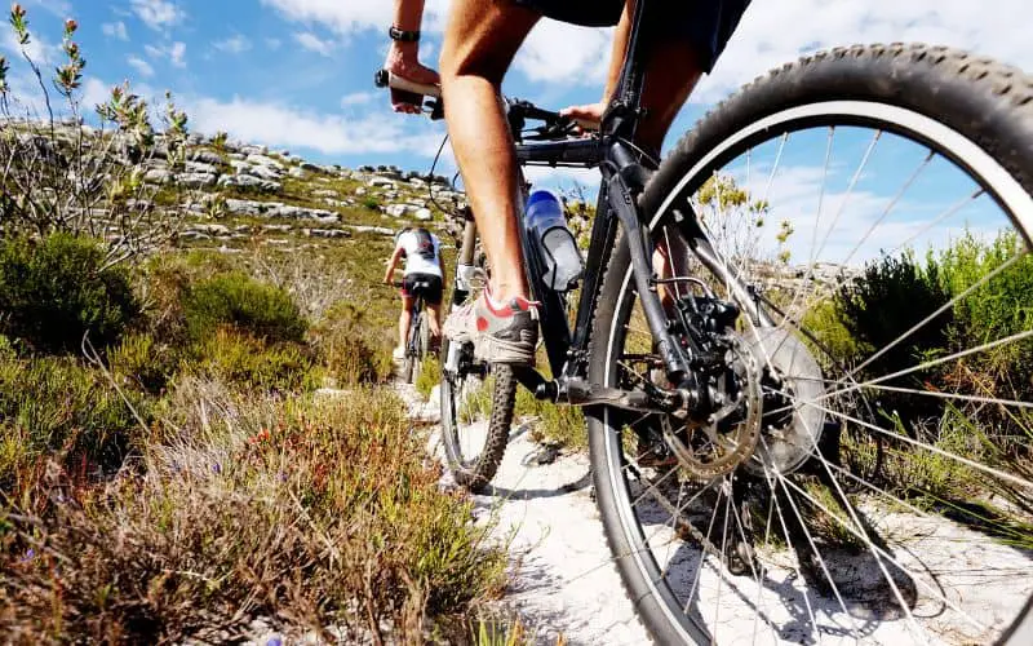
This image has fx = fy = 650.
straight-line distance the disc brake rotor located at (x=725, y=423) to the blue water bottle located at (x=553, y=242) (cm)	47
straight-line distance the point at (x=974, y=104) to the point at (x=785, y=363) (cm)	31
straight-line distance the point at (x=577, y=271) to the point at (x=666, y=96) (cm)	33
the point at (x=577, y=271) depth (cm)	106
